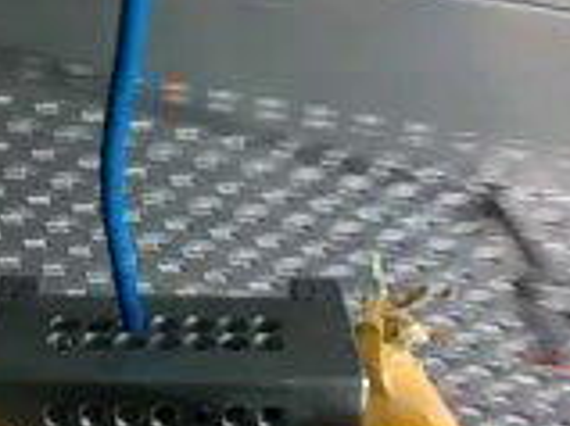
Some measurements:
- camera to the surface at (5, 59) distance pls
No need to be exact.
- ~465 mm
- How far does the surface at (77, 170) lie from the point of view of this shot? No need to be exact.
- ~477 mm
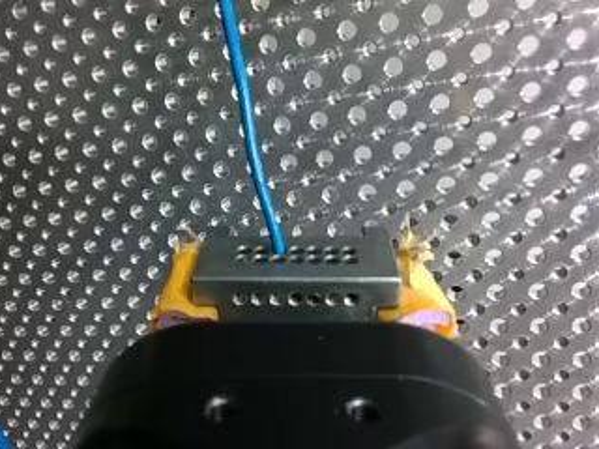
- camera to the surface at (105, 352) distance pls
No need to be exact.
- ~413 mm
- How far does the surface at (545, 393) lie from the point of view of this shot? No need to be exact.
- ~329 mm
